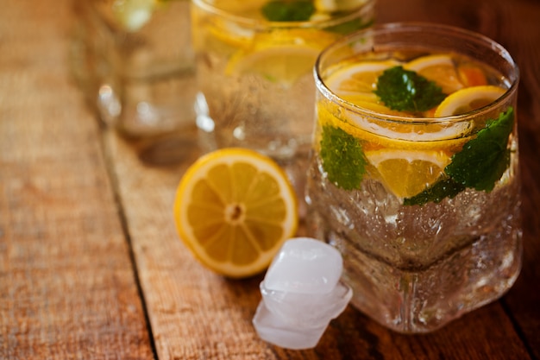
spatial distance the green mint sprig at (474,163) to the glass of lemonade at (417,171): 2cm
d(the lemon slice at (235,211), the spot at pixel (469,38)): 12cm
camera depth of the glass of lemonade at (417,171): 45cm
